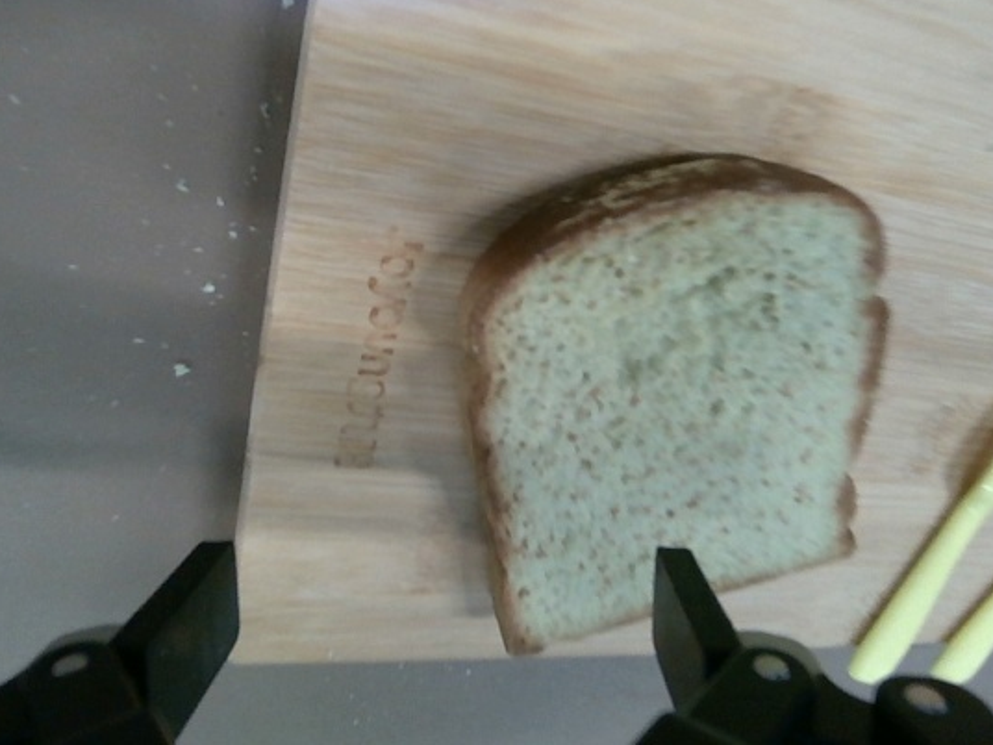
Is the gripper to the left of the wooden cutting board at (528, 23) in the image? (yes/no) yes
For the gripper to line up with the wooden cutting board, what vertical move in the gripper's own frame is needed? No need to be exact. 5 in up
